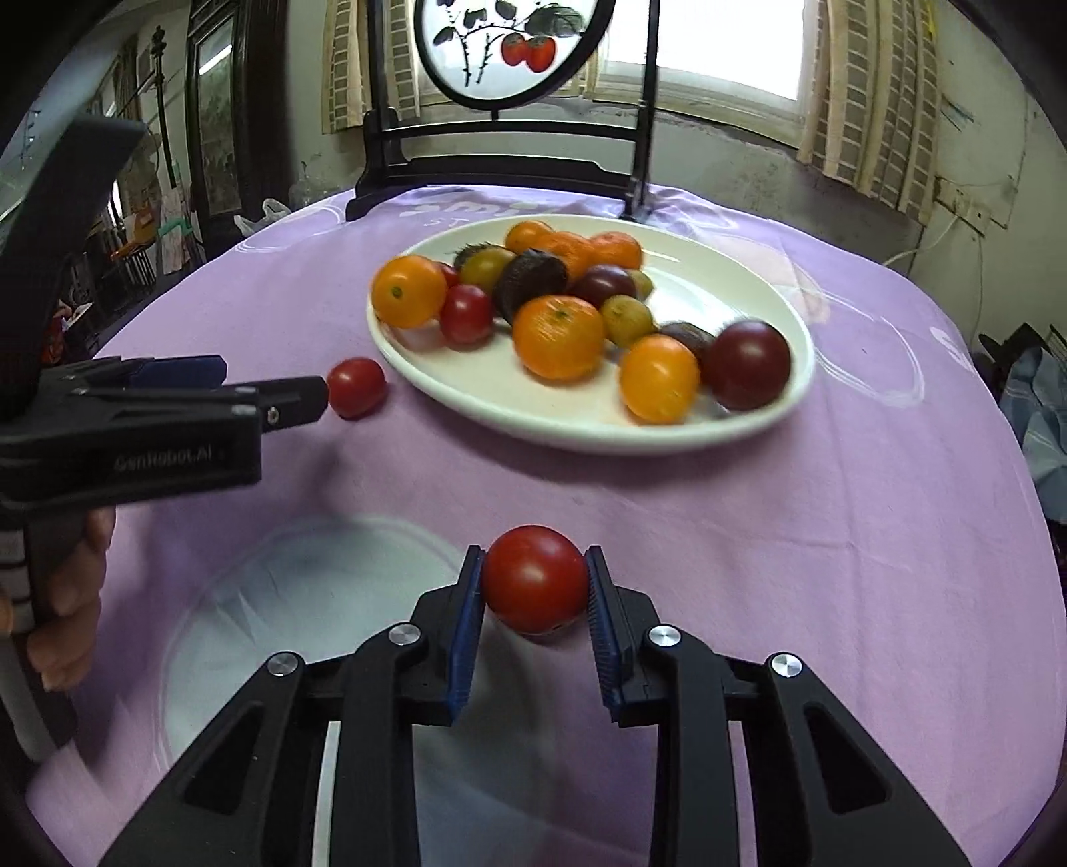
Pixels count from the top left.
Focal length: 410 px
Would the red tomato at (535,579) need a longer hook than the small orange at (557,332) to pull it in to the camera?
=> no
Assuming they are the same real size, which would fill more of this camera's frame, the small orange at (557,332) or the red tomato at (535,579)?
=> the red tomato
